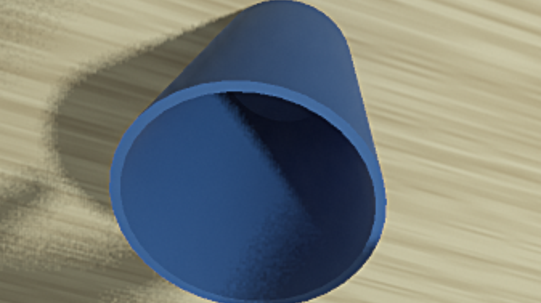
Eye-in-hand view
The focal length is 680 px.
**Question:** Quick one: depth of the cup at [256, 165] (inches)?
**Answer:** 10.3 inches

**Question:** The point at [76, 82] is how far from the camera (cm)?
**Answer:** 29.4 centimetres

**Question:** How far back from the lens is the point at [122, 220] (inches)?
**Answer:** 7.9 inches

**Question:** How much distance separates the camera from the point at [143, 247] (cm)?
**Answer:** 20.6 centimetres

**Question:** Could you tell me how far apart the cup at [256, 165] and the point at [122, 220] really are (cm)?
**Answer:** 7.2 centimetres

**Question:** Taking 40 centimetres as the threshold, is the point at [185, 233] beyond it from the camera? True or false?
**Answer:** false

